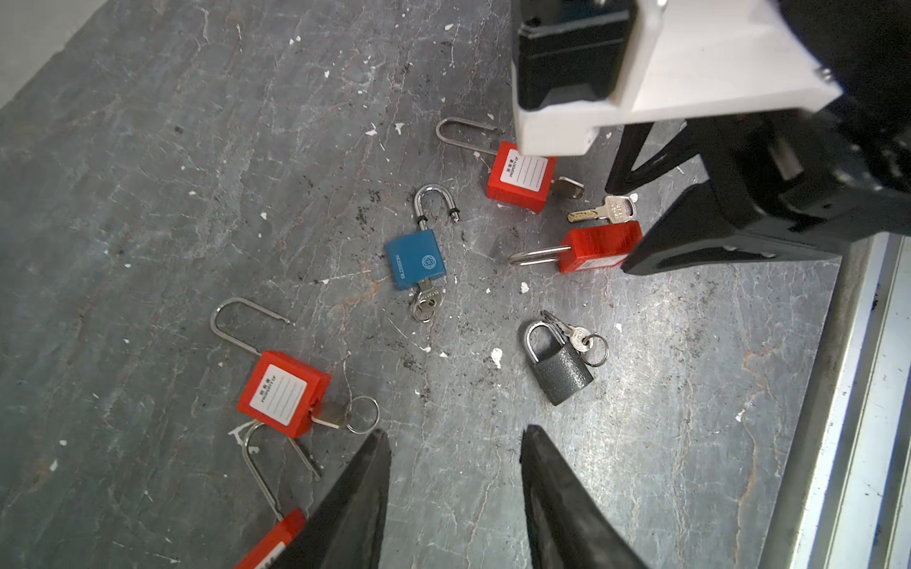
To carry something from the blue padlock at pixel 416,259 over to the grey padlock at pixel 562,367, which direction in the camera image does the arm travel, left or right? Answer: right
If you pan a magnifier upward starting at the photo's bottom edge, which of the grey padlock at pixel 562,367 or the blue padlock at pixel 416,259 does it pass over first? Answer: the grey padlock
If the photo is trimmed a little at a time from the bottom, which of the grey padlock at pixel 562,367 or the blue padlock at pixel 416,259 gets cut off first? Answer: the grey padlock
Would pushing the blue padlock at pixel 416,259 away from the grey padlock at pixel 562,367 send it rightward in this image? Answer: no
